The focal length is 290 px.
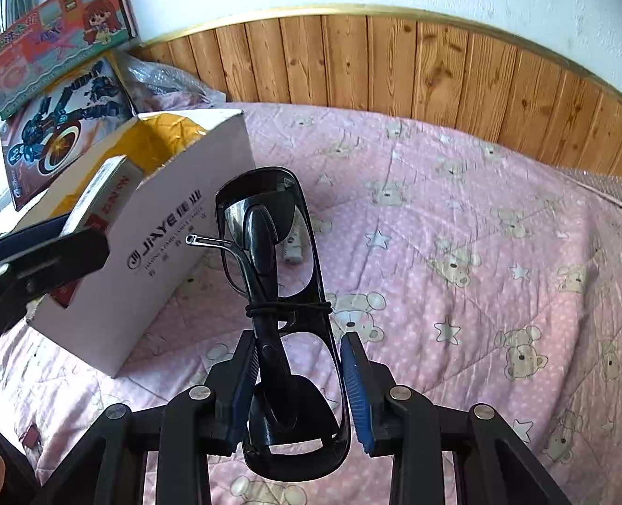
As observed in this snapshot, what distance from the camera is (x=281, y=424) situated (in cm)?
9.5

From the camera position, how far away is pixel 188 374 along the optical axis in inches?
8.86

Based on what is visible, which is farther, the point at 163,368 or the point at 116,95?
the point at 116,95

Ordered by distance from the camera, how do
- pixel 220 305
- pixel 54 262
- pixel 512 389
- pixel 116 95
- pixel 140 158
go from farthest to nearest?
pixel 116 95
pixel 140 158
pixel 220 305
pixel 512 389
pixel 54 262

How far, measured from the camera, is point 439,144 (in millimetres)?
440

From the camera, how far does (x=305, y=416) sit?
9.8cm

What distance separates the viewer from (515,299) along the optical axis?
24.6 cm

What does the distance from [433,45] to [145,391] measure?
644 millimetres

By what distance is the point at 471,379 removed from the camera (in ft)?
0.665

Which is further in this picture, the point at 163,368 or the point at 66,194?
the point at 66,194

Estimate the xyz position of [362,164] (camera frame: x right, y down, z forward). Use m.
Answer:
(0.077, -0.131, 0.409)

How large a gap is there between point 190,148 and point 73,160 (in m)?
0.580

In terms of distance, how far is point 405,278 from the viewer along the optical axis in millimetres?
277

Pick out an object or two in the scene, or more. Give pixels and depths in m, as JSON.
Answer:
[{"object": "pink bed quilt", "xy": [485, 275], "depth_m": 0.270}]

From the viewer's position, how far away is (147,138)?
1.292 feet

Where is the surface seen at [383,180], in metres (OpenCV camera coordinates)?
(0.101, -0.100, 0.380)

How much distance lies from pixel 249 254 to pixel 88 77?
0.874 m

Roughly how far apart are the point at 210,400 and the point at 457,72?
0.570m
